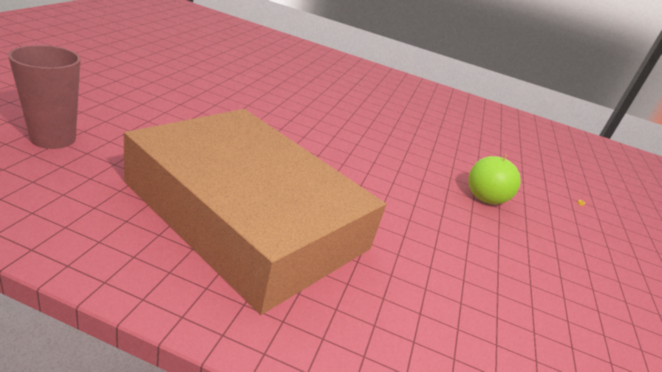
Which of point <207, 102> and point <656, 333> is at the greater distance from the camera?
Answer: Point <207, 102>
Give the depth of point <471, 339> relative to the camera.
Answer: 467 mm
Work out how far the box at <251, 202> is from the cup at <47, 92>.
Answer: 277 mm
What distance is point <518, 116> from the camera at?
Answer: 1079 mm
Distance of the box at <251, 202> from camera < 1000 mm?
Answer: Yes
